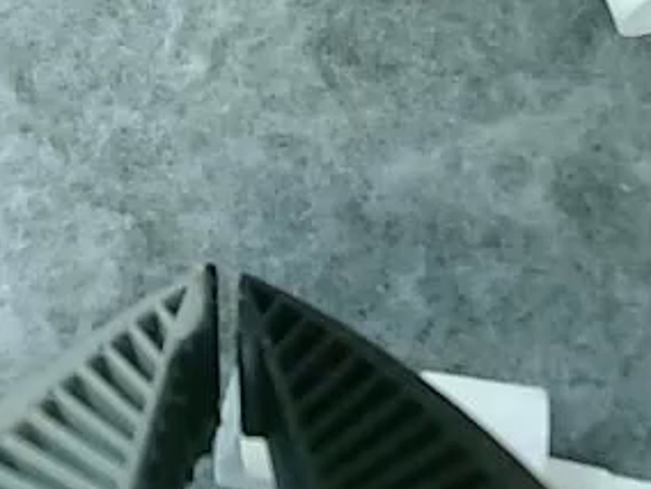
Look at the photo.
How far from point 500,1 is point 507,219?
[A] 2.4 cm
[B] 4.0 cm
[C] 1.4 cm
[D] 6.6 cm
B
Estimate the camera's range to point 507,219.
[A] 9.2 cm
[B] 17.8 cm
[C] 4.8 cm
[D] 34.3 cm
B
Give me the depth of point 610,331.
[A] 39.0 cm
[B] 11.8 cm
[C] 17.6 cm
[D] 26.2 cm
C
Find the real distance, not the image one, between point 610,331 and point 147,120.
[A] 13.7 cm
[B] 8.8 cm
B
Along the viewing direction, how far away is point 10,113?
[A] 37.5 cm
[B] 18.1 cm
B
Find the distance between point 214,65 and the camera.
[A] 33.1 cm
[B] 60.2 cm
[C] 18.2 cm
C
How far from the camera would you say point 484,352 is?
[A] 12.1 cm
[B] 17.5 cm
B
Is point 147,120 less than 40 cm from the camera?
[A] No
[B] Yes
B
